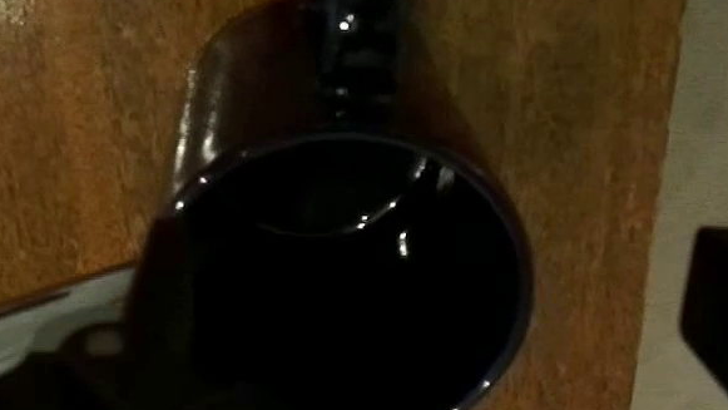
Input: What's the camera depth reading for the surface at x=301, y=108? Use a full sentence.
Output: Measured from the camera, the surface at x=301, y=108 is 7.2 inches away.
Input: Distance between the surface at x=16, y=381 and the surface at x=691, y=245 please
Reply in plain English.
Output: Straight-line distance, the surface at x=16, y=381 to the surface at x=691, y=245: 48.3 inches.
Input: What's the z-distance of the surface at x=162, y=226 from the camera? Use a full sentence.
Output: The surface at x=162, y=226 has a depth from the camera of 5.9 inches.
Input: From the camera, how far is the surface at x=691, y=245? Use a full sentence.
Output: The camera sees the surface at x=691, y=245 at a depth of 49.1 inches.
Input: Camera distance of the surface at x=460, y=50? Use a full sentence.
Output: In this image, the depth of the surface at x=460, y=50 is roughly 10.6 inches.
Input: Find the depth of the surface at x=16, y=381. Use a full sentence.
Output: The surface at x=16, y=381 is at a depth of 4.4 inches.
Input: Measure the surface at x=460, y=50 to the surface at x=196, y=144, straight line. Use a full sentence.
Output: The Euclidean distance from the surface at x=460, y=50 to the surface at x=196, y=144 measures 4.1 inches.
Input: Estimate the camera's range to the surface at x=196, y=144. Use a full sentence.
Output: Measured from the camera, the surface at x=196, y=144 is 7.7 inches away.
